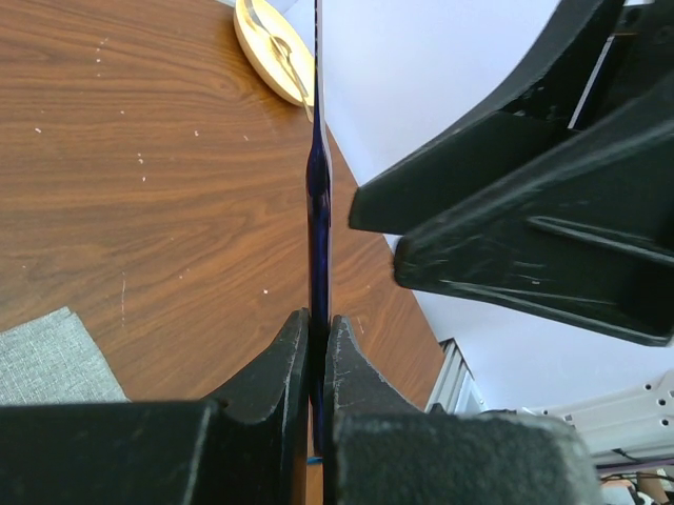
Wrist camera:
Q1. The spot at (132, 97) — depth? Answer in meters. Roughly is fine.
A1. approx. 0.40 m

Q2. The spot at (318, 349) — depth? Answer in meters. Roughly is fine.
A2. approx. 0.11 m

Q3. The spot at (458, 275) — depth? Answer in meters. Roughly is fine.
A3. approx. 0.10 m

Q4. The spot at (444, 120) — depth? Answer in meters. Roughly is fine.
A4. approx. 0.74 m

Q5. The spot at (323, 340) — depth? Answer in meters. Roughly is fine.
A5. approx. 0.12 m

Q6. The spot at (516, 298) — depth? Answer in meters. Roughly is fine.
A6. approx. 0.11 m

